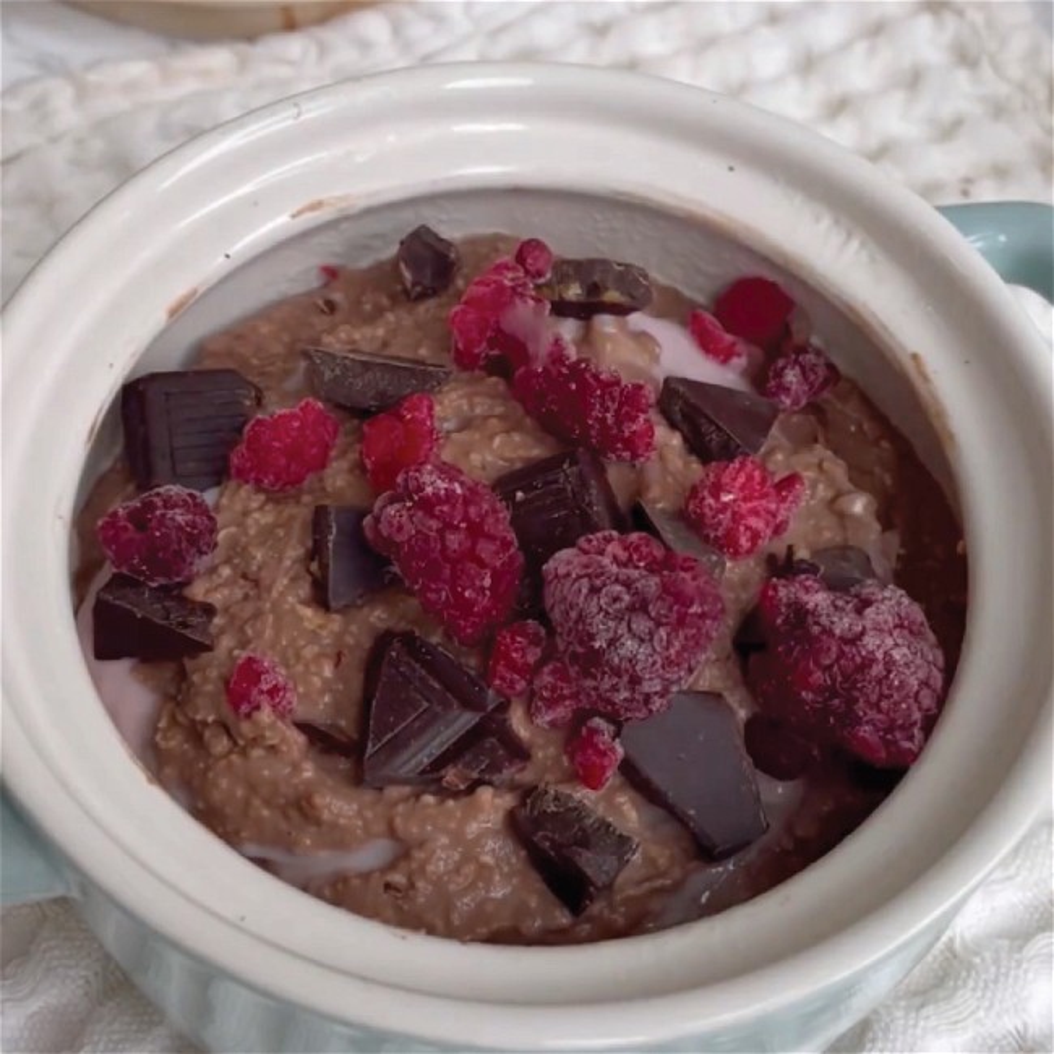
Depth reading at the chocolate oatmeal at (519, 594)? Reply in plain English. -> It's roughly 27.8 cm from the lens.
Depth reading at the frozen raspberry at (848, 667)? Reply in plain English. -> It's roughly 26.9 cm from the lens.
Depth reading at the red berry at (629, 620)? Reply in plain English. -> It's roughly 26.2 cm from the lens.
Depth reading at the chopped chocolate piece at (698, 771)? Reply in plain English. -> It's roughly 26.9 cm from the lens.
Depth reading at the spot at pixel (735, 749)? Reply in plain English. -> It's roughly 27.2 cm from the lens.
